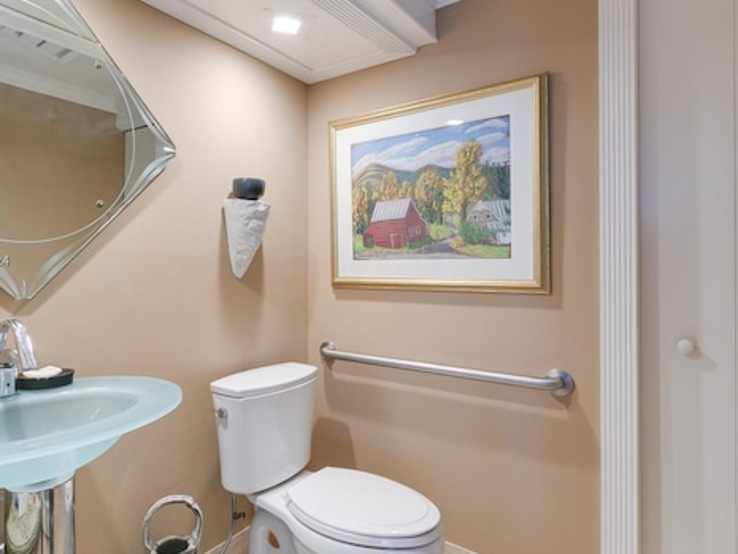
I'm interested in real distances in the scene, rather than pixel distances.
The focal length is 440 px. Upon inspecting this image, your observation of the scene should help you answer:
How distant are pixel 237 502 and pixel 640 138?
1.88m

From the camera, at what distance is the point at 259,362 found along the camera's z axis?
1766 millimetres

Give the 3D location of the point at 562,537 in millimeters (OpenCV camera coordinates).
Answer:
(614, 843, 1555)

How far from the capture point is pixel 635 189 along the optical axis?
55.6 inches

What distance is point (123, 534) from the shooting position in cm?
129

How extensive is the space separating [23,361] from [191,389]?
597 mm

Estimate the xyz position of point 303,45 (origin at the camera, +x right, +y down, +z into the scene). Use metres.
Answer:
(-0.26, -0.91, 1.67)

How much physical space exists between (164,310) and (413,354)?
37.7 inches

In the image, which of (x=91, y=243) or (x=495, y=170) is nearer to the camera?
(x=91, y=243)

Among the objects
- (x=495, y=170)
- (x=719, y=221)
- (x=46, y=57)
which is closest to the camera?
(x=46, y=57)

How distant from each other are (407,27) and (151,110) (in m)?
0.95

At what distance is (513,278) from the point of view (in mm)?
1593

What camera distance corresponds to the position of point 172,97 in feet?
4.59

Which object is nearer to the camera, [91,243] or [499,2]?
[91,243]

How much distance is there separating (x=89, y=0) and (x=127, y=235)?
2.28 ft

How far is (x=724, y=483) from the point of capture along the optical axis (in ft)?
4.51

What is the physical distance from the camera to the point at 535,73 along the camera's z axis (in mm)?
1531

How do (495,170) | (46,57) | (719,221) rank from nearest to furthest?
(46,57) < (719,221) < (495,170)

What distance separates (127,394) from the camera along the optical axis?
1.06m

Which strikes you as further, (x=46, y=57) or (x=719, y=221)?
(x=719, y=221)

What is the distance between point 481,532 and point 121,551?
48.1 inches

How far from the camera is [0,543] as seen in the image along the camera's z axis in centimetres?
100

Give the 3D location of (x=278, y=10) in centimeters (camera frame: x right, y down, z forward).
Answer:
(-31, -89, 141)
